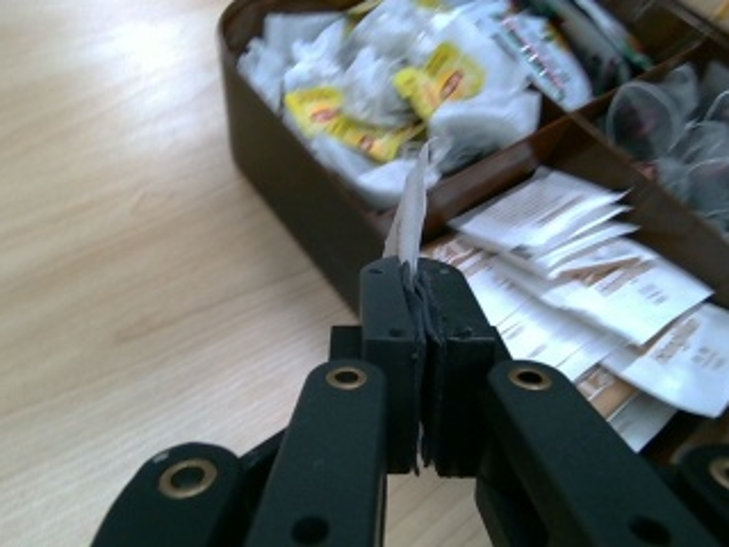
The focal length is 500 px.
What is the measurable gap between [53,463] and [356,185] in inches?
5.73

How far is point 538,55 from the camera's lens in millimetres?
250

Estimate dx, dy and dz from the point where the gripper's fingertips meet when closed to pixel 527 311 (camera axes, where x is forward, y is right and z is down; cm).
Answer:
(8.3, 5.5, 0.7)

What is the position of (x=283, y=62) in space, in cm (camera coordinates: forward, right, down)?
(24.1, -3.9, -10.3)

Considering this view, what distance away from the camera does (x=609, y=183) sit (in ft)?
0.742

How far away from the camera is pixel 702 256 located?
0.679ft

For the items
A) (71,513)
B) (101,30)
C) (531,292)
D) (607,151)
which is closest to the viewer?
(71,513)

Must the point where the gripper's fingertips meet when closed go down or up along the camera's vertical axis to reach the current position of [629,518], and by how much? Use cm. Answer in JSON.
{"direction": "down", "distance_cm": 1.7}

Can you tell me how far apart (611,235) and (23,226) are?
0.839 feet

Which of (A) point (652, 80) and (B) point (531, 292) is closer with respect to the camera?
(B) point (531, 292)

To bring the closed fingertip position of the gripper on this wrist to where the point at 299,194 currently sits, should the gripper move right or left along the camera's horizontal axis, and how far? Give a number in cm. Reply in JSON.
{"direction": "left", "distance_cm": 3.6}

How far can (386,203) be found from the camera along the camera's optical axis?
192 mm

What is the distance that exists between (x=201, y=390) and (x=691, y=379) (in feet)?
0.601

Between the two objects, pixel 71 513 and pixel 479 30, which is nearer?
pixel 71 513

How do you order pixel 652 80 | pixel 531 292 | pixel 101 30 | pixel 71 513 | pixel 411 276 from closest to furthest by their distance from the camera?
pixel 411 276, pixel 71 513, pixel 531 292, pixel 652 80, pixel 101 30

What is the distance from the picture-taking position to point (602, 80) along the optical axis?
10.78 inches

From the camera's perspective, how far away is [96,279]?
20.7cm

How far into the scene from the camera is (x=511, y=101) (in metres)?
0.218

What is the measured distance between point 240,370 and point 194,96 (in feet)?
0.523

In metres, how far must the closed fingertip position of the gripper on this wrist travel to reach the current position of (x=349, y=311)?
0.104

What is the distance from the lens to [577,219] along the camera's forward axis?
207 mm

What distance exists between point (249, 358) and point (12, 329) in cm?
9.2

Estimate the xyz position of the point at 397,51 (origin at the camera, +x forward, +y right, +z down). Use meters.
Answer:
(0.236, 0.016, -0.106)

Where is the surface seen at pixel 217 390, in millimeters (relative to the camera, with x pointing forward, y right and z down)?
(190, -57, 45)

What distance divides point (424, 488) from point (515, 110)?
0.161m

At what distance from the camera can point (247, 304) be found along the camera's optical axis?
0.691ft
